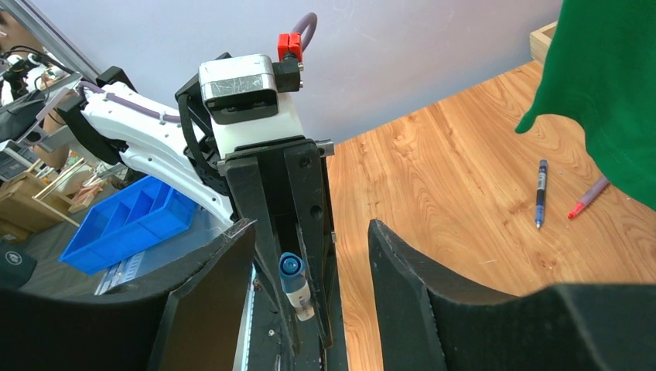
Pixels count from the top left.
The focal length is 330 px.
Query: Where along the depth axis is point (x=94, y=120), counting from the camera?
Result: 41.9 centimetres
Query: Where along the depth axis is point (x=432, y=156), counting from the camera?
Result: 60.8 centimetres
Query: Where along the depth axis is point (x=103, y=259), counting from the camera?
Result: 82.0 centimetres
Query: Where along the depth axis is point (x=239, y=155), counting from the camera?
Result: 21.4 centimetres
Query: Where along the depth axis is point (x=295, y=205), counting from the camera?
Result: 21.4 centimetres
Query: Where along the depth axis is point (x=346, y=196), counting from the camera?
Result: 64.0 centimetres
